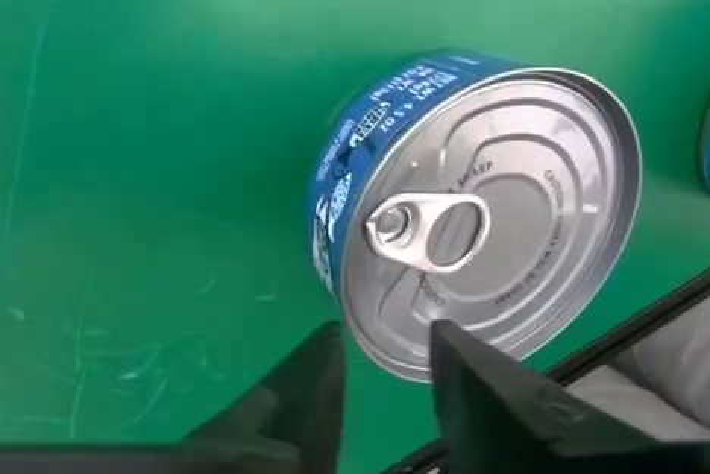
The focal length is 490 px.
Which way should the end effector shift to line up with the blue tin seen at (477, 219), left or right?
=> Right.
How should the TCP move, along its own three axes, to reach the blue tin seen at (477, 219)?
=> Right by 2.0 cm, then up by 2.4 cm, then forward by 1.3 cm.
